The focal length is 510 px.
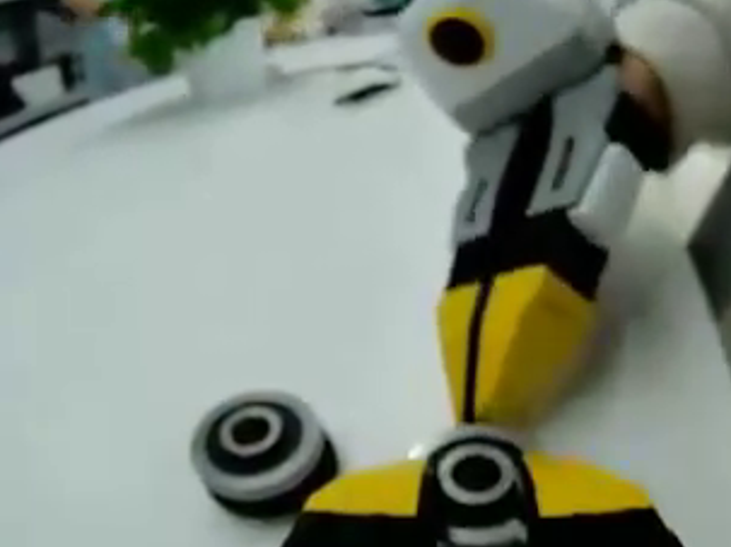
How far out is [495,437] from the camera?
0.442 feet

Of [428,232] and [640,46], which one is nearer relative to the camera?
[640,46]

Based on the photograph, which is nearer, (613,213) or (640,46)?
(613,213)

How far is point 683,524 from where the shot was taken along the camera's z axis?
0.112 m

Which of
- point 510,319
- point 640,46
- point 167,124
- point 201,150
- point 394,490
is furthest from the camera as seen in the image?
point 167,124

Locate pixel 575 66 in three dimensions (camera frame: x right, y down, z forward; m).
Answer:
(0.076, -0.077, 0.166)

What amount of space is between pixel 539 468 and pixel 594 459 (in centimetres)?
4.9

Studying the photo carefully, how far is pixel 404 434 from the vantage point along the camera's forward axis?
0.165 m

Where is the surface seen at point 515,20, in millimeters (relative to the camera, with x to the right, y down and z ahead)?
(51, -91, 162)

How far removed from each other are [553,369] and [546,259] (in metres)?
0.034

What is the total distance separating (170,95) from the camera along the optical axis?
977 mm

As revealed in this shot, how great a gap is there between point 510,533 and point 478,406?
0.140ft

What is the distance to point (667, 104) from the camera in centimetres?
18.7

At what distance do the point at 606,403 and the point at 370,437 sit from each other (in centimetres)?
8.2

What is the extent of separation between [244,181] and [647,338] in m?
0.326

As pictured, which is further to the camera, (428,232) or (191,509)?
(428,232)

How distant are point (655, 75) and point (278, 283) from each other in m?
0.206

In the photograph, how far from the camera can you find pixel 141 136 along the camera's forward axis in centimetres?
64.8

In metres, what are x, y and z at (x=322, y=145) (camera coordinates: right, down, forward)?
(-0.043, -0.120, 0.478)

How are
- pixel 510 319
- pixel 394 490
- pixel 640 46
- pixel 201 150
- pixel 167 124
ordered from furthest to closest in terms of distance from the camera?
pixel 167 124
pixel 201 150
pixel 640 46
pixel 510 319
pixel 394 490

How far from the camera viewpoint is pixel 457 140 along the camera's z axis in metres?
0.444

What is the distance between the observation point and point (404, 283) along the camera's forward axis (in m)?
0.247

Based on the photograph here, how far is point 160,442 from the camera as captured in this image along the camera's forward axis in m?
0.172
